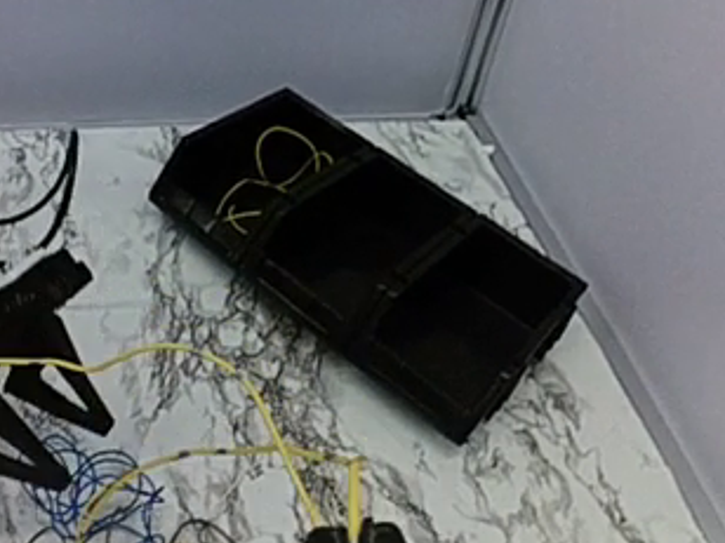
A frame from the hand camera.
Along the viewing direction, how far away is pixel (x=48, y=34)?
Around 802 mm

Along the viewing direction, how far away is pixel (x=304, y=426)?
Around 635 mm

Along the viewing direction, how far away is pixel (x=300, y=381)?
Around 663 mm

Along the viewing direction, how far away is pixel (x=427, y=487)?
Around 617 mm

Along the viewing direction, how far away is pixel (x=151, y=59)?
Around 868 mm

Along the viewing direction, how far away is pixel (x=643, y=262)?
Around 734 mm

